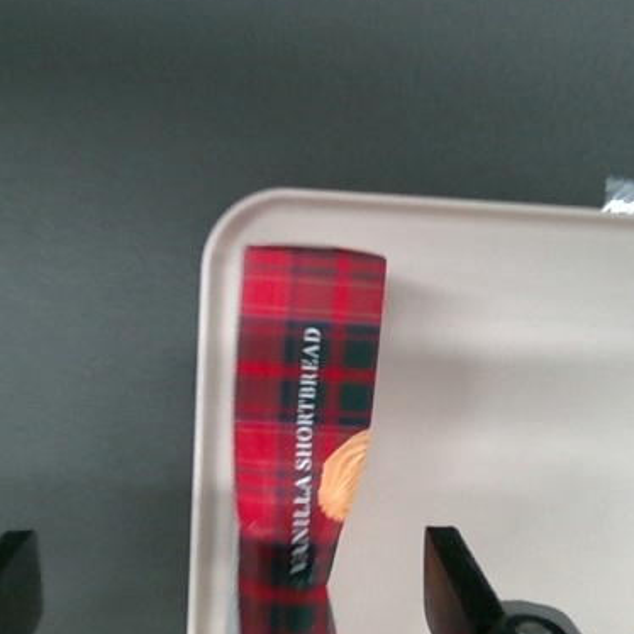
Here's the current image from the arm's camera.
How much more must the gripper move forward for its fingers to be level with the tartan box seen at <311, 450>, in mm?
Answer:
18 mm
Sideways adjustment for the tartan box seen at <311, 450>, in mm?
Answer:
Right: 22 mm
